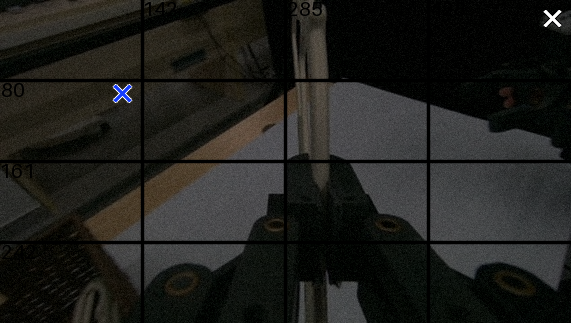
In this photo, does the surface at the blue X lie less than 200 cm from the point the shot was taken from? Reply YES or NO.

YES

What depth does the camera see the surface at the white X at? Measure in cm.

Close to 33.4 cm.

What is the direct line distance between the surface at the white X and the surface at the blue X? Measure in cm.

I get 150.8 cm.

